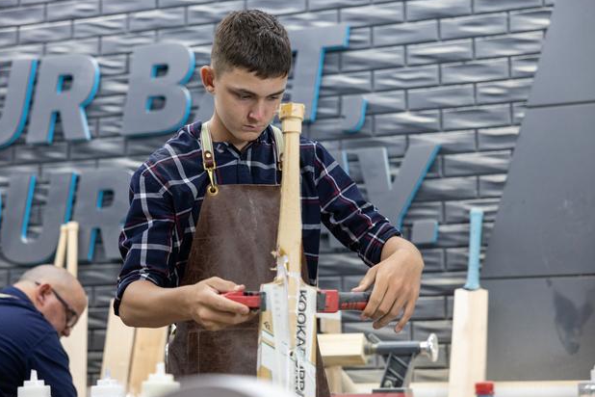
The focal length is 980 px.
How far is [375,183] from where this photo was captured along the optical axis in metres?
4.30

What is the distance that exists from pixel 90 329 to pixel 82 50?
4.57 feet

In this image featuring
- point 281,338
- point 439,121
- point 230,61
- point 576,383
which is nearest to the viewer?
point 281,338

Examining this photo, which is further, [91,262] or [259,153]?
[91,262]

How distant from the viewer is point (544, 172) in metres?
4.07

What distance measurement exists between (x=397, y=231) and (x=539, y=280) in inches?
94.1

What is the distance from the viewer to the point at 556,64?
13.5 feet

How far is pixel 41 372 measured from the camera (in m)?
2.97

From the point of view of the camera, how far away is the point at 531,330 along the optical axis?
4008 millimetres

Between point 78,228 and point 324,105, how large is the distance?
132 cm

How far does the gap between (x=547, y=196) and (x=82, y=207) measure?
7.12ft

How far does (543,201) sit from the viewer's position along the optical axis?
4060mm

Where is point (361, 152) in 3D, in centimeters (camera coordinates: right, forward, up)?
(28, 435, 20)

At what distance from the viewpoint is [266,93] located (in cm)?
169

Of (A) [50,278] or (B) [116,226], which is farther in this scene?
(B) [116,226]

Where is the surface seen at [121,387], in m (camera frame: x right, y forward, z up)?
(-0.29, 1.62, -0.31)

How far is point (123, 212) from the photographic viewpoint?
4664 mm

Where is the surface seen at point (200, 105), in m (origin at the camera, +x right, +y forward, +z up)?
(-0.45, 4.60, 0.44)

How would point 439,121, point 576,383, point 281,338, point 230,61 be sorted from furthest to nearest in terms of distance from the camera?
1. point 439,121
2. point 576,383
3. point 230,61
4. point 281,338

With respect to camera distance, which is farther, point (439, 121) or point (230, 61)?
point (439, 121)

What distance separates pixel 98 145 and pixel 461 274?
74.1 inches

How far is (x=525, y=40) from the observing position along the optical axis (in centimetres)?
418

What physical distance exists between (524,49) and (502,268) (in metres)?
0.93
